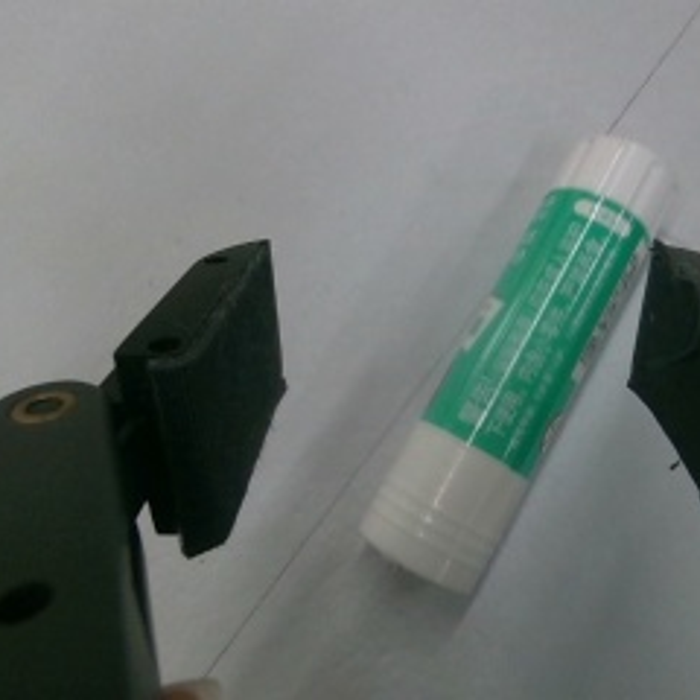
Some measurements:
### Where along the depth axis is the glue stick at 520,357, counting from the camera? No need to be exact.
12 centimeters.

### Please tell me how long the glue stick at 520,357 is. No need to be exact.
9 centimeters.

